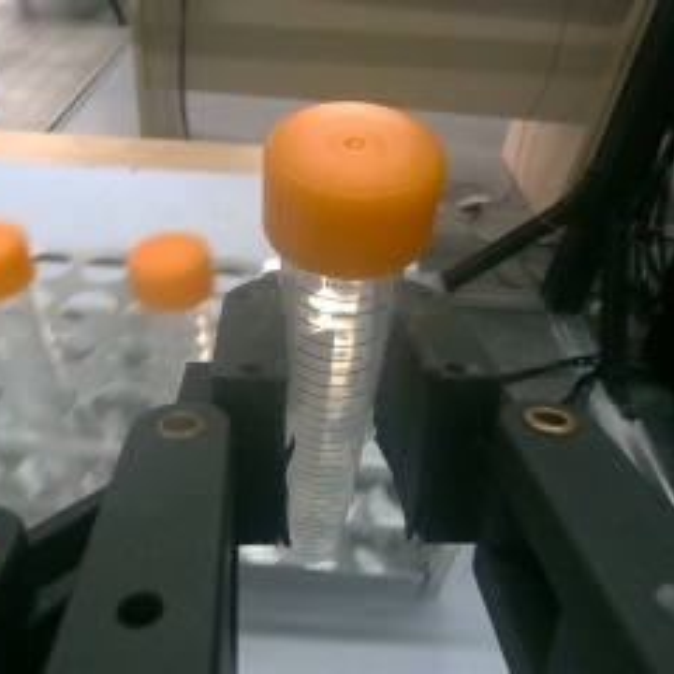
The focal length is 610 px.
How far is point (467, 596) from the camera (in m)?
0.223
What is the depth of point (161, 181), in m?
0.450
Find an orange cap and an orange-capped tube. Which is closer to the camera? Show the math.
Orange cap: at (169, 262), depth ≈ 14.7 cm
Orange-capped tube: at (355, 155), depth ≈ 5.9 cm
Comparison: 5.9 < 14.7
Closer: orange-capped tube
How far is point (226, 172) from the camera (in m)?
0.504
